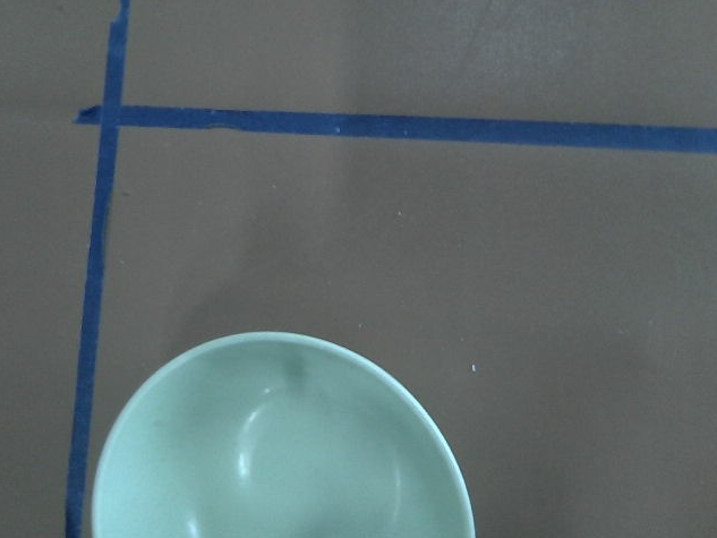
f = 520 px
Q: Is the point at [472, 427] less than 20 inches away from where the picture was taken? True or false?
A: true
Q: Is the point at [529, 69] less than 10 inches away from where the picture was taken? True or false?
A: true
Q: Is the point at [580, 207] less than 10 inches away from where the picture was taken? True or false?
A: true
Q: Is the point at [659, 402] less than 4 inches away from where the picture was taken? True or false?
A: false
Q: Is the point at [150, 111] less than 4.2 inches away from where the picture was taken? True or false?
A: false
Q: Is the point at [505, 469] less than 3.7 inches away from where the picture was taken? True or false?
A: false
